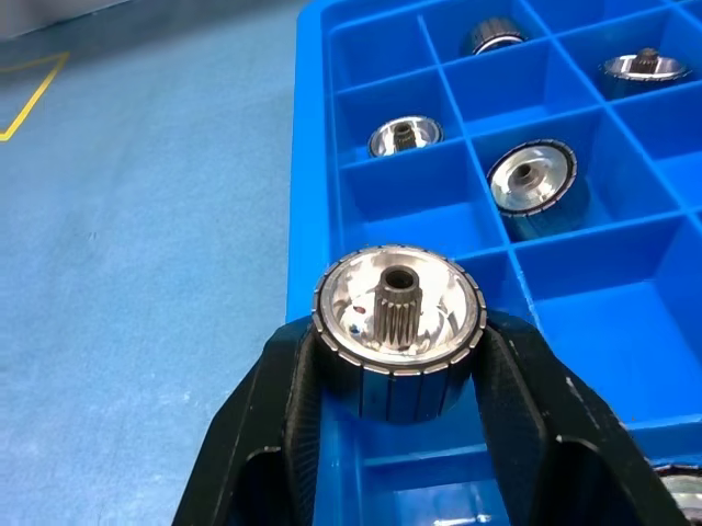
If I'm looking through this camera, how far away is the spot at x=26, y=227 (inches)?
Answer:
10.2 inches, roughly.
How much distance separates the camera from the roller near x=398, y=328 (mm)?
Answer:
The camera is 89 millimeters from the roller near x=398, y=328.
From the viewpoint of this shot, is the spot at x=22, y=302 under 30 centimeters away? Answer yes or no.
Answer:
yes
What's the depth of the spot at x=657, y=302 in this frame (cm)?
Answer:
That's 14.4 centimeters.
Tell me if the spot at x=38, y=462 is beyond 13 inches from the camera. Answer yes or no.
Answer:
no
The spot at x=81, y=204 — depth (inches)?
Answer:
Somewhere near 10.3 inches.
